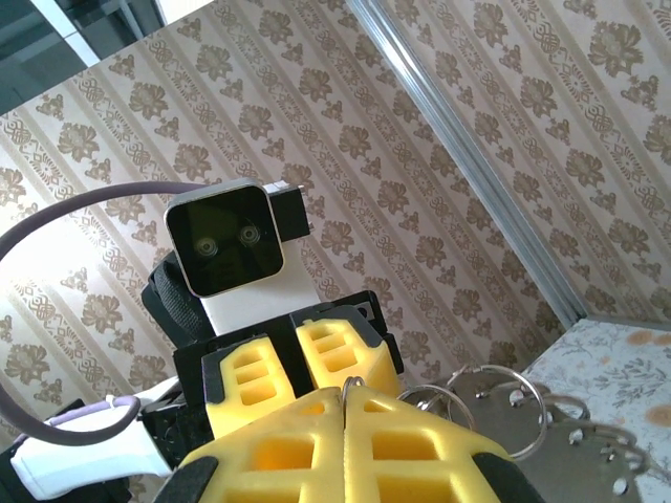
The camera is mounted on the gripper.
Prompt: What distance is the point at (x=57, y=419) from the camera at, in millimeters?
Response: 395

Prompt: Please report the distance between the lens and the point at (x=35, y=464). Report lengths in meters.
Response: 0.343

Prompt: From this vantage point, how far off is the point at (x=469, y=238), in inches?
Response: 33.8

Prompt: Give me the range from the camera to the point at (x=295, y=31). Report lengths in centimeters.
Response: 80.7

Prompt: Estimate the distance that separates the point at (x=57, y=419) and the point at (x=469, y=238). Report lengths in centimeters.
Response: 74.4

